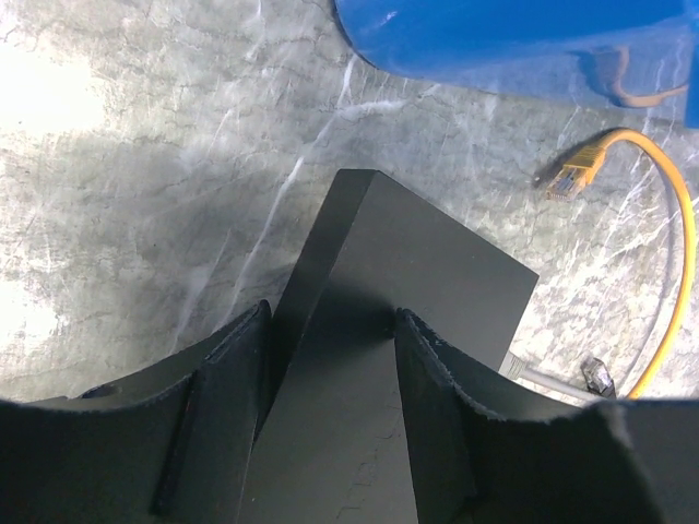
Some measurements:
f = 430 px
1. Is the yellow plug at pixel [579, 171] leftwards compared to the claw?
no
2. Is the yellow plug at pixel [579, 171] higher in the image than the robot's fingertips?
yes
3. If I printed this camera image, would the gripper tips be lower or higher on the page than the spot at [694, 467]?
higher
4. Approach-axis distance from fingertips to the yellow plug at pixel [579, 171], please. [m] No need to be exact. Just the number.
0.09
